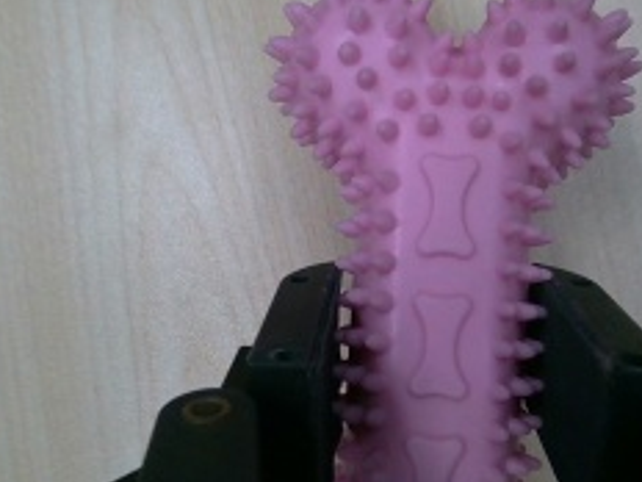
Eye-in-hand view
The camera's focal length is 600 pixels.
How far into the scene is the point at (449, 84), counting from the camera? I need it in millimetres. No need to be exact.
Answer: 76 millimeters.
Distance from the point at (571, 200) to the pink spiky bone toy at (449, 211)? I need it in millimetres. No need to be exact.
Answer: 61 millimeters.
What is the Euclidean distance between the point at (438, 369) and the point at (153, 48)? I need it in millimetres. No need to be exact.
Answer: 103 millimeters.
